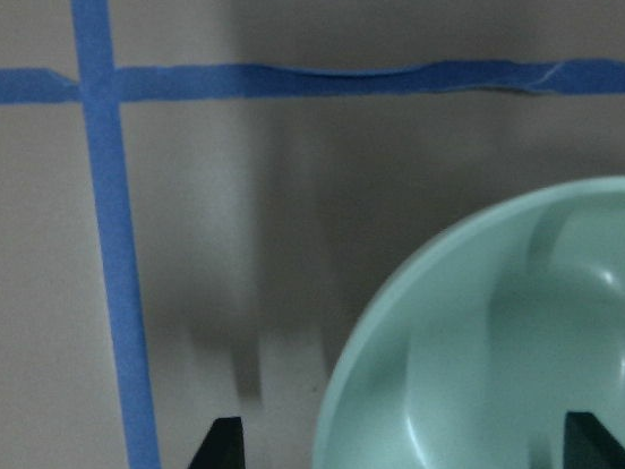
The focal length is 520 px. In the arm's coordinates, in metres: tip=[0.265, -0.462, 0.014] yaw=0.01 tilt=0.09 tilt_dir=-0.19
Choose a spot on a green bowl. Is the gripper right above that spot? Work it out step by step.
Green bowl: pixel (566, 298)
Spot straight below the gripper: (400, 426)
Error right in the picture ≈ 0.054 m
Error up in the picture ≈ 0.035 m
Picture right, in the arm's axes = (cos(yaw), sin(yaw)) = (cos(0.01), sin(0.01)) = (1.000, 0.010)
Picture up, in the arm's axes = (-sin(yaw), cos(yaw)) = (-0.010, 1.000)
Move = error right × picture right + error up × picture up = 0.054 × (1.000, 0.010) + 0.035 × (-0.010, 1.000) = (0.054, 0.036) m
New position = tip + move = (0.265, -0.462) + (0.054, 0.036) = (0.319, -0.426) m
Length of the move = √(0.054² + 0.036²) = 0.065 m
Lined up (within 0.02 m)? 0.065 ≥ 0.02, so no
